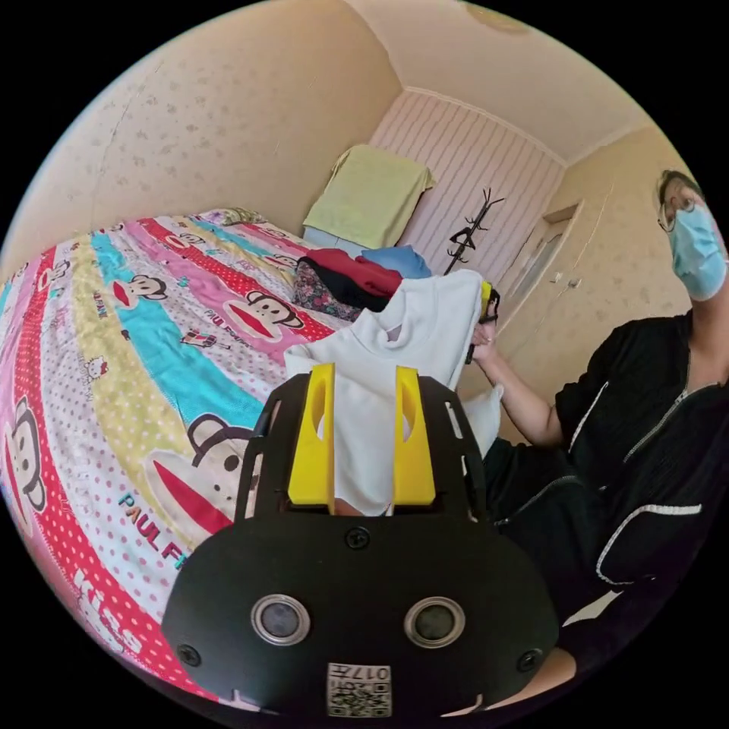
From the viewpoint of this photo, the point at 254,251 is 0.85 meters away.
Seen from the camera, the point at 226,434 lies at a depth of 0.26 meters.
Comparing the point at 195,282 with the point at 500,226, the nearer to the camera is the point at 195,282.
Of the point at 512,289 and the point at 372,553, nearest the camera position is the point at 372,553.
